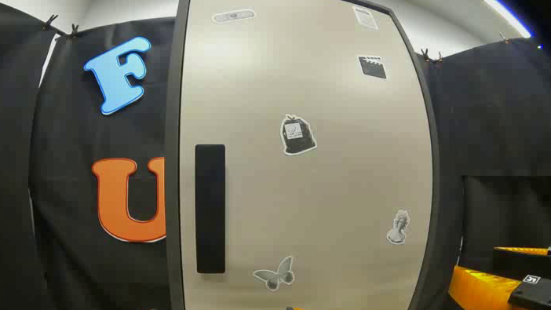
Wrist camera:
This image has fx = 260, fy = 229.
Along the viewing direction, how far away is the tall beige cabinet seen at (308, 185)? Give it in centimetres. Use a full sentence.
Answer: The distance from the camera to the tall beige cabinet seen at (308, 185) comes out to 27.4 cm.
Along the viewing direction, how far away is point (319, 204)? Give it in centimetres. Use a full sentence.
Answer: The distance from the camera to point (319, 204) comes out to 27.4 cm.
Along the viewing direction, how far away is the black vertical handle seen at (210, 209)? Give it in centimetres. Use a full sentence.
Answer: The distance from the camera to the black vertical handle seen at (210, 209) comes out to 23.8 cm.
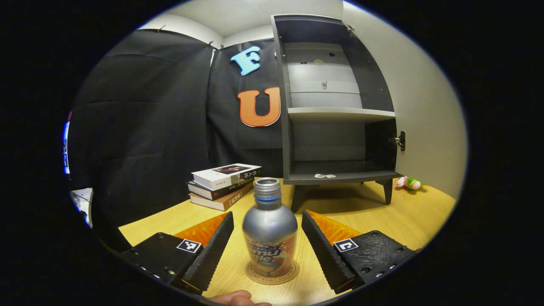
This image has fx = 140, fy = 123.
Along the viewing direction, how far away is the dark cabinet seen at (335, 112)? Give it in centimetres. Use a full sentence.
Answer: The distance from the camera to the dark cabinet seen at (335, 112) comes out to 29.4 cm.
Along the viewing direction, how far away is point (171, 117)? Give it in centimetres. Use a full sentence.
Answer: The distance from the camera to point (171, 117) comes out to 65.1 cm.
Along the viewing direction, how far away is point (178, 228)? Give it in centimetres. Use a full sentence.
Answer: The distance from the camera to point (178, 228) comes out to 26.2 cm.
